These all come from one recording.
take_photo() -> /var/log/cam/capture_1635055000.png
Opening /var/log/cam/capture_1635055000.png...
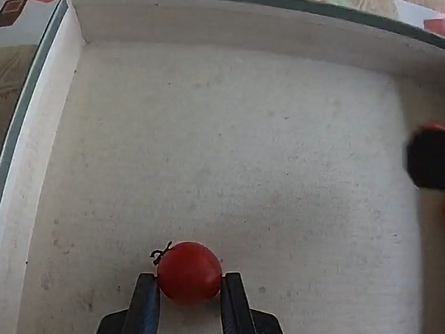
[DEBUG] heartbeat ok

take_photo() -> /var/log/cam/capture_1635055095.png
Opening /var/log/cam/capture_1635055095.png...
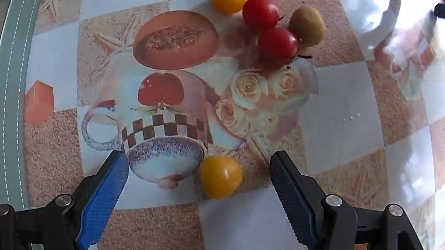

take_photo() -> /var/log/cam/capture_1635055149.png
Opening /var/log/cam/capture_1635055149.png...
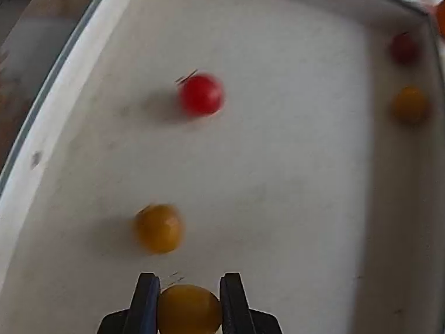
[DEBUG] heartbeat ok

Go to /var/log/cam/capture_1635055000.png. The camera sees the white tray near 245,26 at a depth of 15.2 centimetres.
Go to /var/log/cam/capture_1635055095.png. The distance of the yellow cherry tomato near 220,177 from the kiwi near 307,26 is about 9.5 centimetres.
